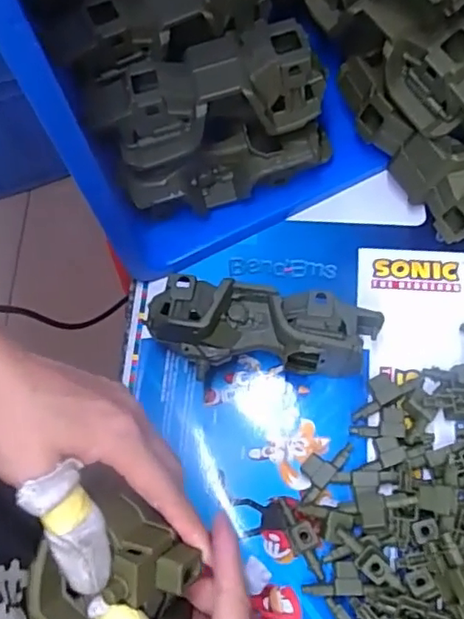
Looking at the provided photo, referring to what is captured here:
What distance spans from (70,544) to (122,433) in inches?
2.04

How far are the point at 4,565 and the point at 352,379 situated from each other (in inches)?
12.83

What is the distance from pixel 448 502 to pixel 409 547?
49 mm

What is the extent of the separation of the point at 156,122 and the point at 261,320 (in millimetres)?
177

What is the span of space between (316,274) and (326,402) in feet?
0.391

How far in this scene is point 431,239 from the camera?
54.0 centimetres

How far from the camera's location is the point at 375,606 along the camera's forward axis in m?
0.423

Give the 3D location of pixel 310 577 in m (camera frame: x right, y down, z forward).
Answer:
(0.062, 0.211, 0.444)

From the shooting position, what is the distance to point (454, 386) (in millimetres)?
474

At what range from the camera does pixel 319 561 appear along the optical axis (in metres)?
0.446

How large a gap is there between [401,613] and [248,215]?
1.170 feet

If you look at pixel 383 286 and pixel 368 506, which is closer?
pixel 368 506

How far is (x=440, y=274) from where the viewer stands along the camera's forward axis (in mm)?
525

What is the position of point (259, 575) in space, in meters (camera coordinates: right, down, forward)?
(0.022, 0.211, 0.447)

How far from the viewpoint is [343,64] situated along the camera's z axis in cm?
51.3

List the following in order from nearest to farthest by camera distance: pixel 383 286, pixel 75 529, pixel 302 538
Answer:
1. pixel 75 529
2. pixel 302 538
3. pixel 383 286

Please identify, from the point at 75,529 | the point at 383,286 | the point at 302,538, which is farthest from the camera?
the point at 383,286

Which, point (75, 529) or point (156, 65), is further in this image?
point (156, 65)

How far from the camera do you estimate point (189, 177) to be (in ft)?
1.705

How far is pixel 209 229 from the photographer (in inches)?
21.58

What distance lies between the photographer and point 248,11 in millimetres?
500

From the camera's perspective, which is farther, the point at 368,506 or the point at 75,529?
the point at 368,506

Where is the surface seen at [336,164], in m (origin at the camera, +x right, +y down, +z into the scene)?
(0.098, -0.132, 0.550)
